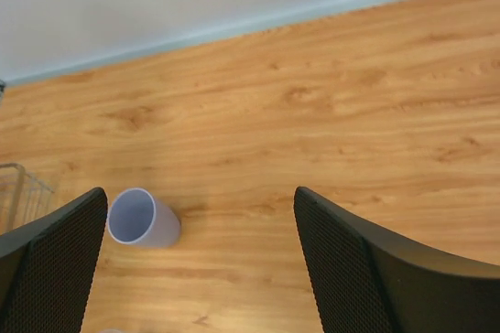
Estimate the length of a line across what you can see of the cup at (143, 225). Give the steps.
Real span ≈ 7.5 cm
Edges: (142, 245), (145, 190)
Apparent span = √((145 - 142)² + (245 - 190)²) = 55 px
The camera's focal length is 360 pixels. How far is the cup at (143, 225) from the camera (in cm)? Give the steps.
Depth = focal length · real span / apparent span = 360 · 7.5 / 55 = 49.1 cm
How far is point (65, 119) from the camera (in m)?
0.780
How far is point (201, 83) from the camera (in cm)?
67.0
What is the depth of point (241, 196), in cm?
54.9
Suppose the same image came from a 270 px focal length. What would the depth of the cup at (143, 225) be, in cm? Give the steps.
Depth = focal length · real span / apparent span = 270 · 7.5 / 55 = 36.8 cm
